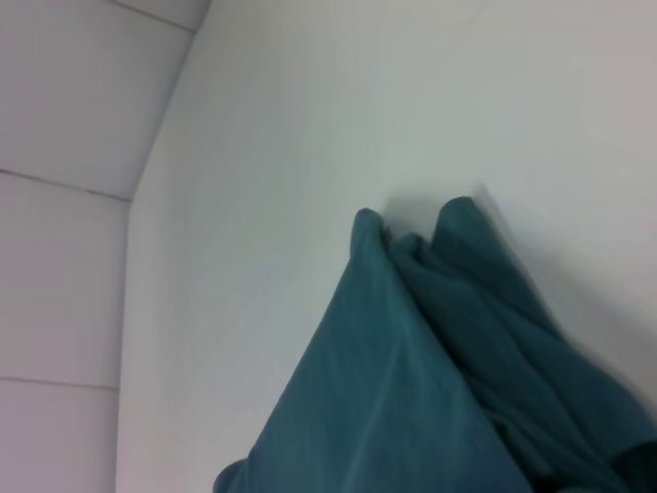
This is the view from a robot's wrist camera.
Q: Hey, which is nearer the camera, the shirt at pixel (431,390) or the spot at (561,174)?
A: the shirt at pixel (431,390)
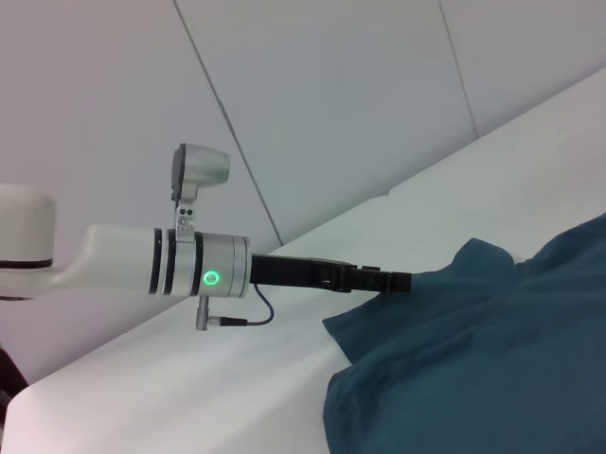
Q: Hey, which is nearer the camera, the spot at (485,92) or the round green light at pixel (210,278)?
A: the round green light at pixel (210,278)
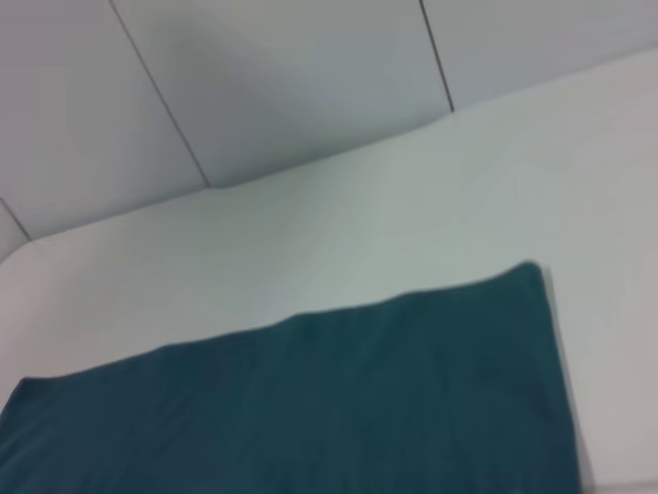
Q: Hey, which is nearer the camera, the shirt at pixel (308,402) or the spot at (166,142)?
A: the shirt at pixel (308,402)
